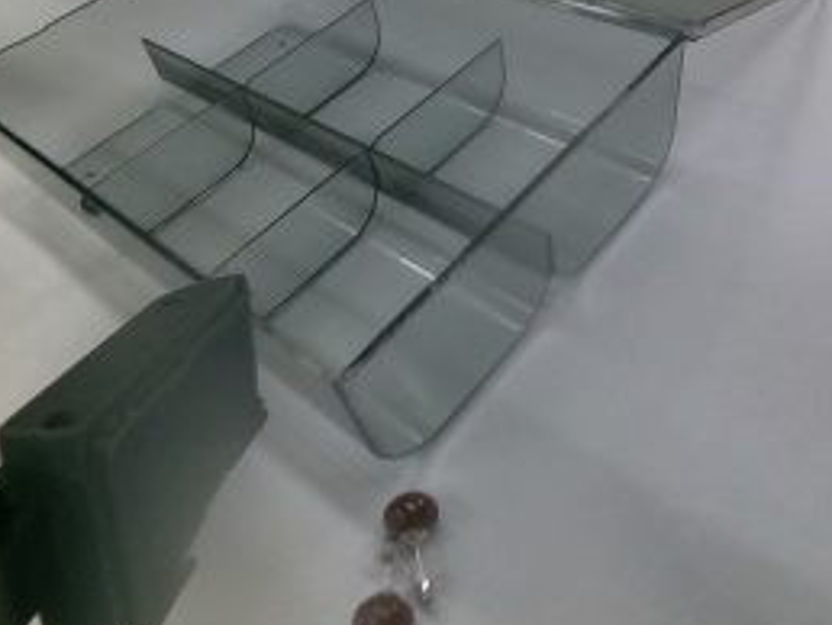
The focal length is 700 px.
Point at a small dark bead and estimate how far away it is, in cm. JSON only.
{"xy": [388, 607], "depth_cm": 12.9}
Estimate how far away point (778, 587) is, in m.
0.131
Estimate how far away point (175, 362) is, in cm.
7.3
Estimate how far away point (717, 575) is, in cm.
13.3
